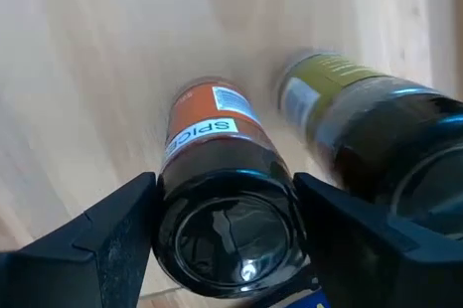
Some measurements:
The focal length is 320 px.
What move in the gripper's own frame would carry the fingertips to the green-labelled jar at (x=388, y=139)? Right by 4.3 cm; up by 2.2 cm; back by 1.4 cm.
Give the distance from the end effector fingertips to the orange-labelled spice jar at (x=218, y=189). 2.8 cm.
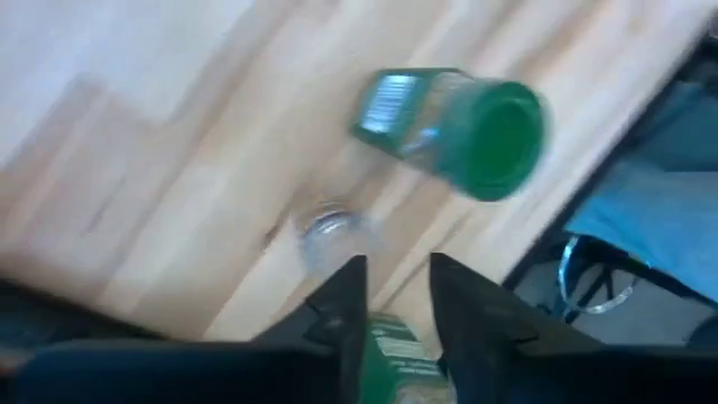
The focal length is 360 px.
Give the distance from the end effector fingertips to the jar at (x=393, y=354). 14.9 cm.
